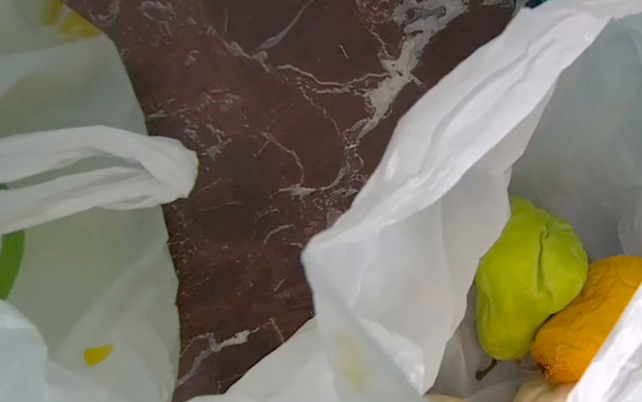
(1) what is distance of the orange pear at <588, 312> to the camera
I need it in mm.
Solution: 270mm.
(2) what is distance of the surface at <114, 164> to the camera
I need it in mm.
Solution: 218mm.
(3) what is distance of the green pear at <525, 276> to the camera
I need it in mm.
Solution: 275mm.
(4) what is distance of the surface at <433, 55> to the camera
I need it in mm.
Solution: 334mm.
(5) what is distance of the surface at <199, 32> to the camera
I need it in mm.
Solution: 331mm.
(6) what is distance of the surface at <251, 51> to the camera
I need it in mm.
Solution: 331mm.
